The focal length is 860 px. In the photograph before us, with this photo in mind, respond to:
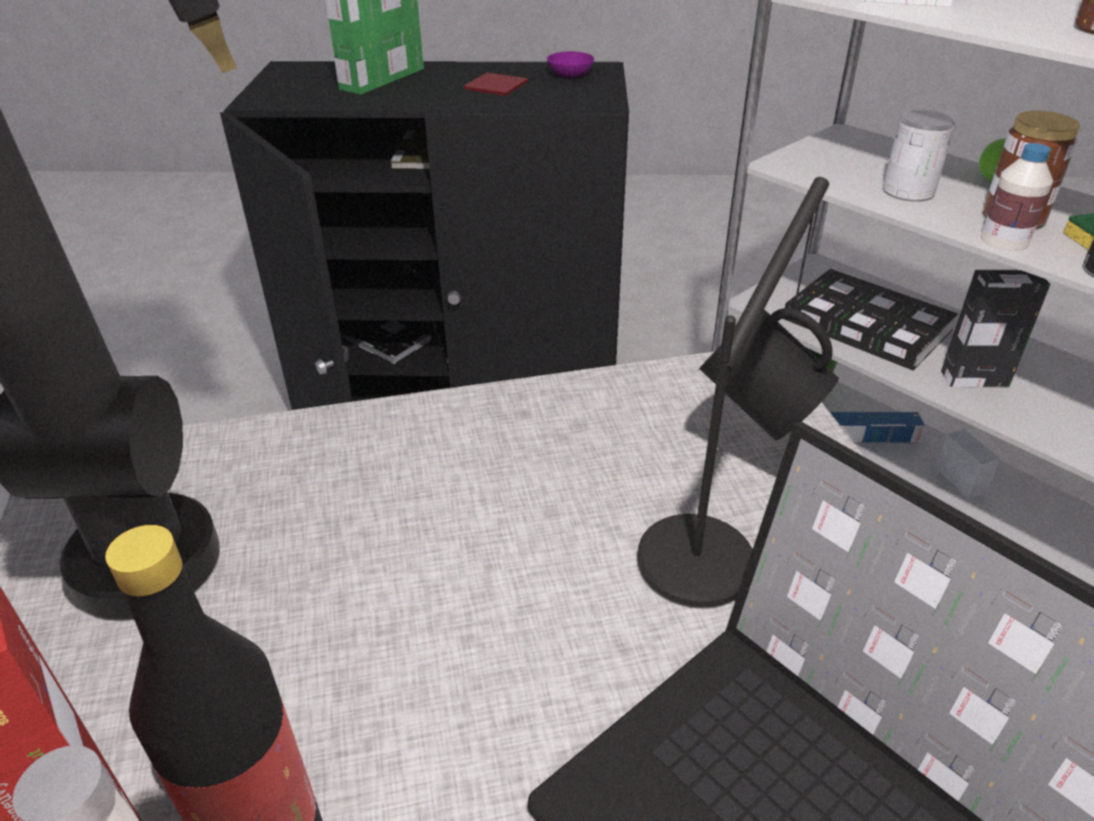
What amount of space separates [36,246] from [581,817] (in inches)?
21.00

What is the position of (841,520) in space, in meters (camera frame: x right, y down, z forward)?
(0.208, 0.078, 0.611)

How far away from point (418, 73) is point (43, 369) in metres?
1.342

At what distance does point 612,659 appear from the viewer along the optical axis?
716mm

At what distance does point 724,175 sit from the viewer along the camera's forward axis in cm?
321.2

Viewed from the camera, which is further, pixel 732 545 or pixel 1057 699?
pixel 732 545

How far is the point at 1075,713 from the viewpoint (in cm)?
52.1

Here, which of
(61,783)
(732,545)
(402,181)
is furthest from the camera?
(402,181)

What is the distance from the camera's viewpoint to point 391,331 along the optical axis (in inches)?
81.20

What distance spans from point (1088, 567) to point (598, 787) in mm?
1105

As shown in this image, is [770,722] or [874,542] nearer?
[874,542]

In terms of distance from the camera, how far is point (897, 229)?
285.5 centimetres

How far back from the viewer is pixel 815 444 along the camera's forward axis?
61.2 centimetres

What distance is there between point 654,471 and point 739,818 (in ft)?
1.222

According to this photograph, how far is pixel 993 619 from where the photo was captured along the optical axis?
54.5cm

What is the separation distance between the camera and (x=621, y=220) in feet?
5.638

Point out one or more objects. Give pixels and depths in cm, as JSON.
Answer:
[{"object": "mug", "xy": [779, 373], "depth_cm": 80.9}]

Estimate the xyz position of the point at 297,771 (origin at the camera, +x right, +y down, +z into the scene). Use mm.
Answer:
(-155, 224, 535)
